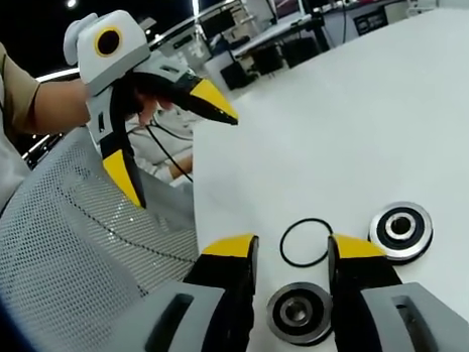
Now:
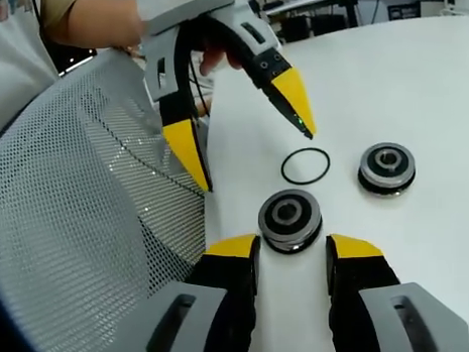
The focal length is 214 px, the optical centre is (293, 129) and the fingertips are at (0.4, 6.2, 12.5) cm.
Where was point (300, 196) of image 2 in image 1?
[306, 290]
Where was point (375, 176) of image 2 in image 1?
[389, 249]
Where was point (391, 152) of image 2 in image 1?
[403, 216]
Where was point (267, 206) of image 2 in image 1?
[274, 303]
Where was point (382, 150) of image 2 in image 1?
[392, 215]
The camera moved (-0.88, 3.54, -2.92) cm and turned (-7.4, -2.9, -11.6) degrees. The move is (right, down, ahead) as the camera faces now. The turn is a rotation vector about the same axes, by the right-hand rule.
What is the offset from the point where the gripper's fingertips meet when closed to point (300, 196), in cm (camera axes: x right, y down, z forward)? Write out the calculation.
In image 1: (306, 290)
Lens distortion: too large to triangulate
Depth by eye: about 13.8 cm
Right of the camera = (x - centre x) * depth / focal length = (300 - 293) * 13.8 / 214 = 0.5 cm
Down from the camera = (y - centre y) * depth / focal length = (196 - 129) * 13.8 / 214 = 4.3 cm
Offset = (right, down, depth) - fingertips = (0.5, 4.3, 13.8) - (0.4, 6.2, 12.5) = (0.1, -1.9, 1.3) cm
Between the fingers? maybe
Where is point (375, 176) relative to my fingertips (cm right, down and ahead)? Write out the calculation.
In image 1: (389, 249)
Lens distortion: too large to triangulate
Depth by eye: about 13.6 cm
Right of the camera: about 5.6 cm
Down from the camera: about 3.1 cm
Offset = (right, down, depth) - fingertips = (5.6, 3.1, 13.6) - (0.4, 6.2, 12.5) = (5.2, -3.1, 1.1) cm
Between the fingers? no
